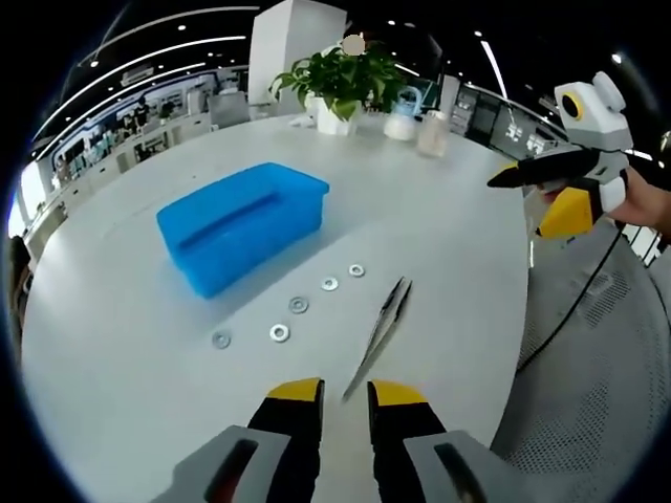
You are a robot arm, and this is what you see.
From the lens, the point at (370, 351) is about 160 millimetres away.
Of the point at (246, 405) and the point at (269, 216), the more remote from the camera is the point at (269, 216).
Between the point at (328, 281) and the point at (236, 170), the one lying at greater depth is the point at (236, 170).
Measured point to point, the point at (236, 170) and the point at (370, 351) are 412 millimetres apart.
The estimated distance from the point at (328, 281) to the point at (269, 216) is 80 millimetres.
From the viewpoint, the point at (491, 198) is farther than the point at (203, 421) by approximately 307 millimetres.
